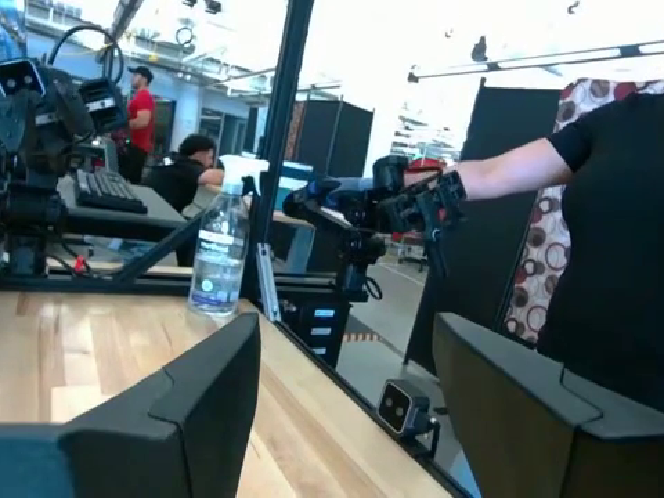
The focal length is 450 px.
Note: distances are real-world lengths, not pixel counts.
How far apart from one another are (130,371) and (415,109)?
5124 mm

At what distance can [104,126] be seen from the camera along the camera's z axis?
0.53 metres

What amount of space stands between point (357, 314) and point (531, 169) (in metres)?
2.95

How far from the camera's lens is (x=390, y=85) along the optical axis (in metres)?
5.12

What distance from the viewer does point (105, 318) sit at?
604 millimetres

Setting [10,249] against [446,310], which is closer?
[10,249]

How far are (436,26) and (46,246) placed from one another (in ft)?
17.18

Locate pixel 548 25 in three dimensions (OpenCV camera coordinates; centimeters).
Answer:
(184.9, -191.6, 393.5)

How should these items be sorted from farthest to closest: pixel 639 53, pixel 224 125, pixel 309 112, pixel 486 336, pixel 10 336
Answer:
pixel 224 125
pixel 309 112
pixel 639 53
pixel 10 336
pixel 486 336

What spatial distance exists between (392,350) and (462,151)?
1414mm

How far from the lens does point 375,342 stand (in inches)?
128.82

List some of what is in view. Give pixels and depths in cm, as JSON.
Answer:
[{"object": "person", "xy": [650, 208], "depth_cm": 64.4}]

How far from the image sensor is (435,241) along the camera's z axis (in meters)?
0.72

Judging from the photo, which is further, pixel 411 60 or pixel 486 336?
pixel 411 60

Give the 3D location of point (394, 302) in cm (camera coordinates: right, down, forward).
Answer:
(56.1, 48.2, 408.7)

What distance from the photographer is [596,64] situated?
138.35 inches

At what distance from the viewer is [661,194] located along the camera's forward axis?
63.7 centimetres

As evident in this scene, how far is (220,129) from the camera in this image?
498.7 cm
